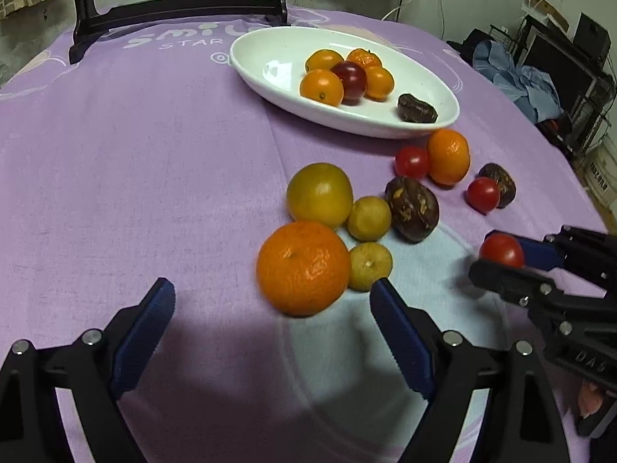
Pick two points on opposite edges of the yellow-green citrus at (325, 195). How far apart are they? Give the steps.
Real size ≈ 3.8 cm
Edges: (288, 186), (353, 202)
Apparent size = √((353 − 288)² + (202 − 186)²) = 67 px
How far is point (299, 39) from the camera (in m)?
0.331
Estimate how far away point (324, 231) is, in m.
0.126
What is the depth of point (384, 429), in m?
0.092
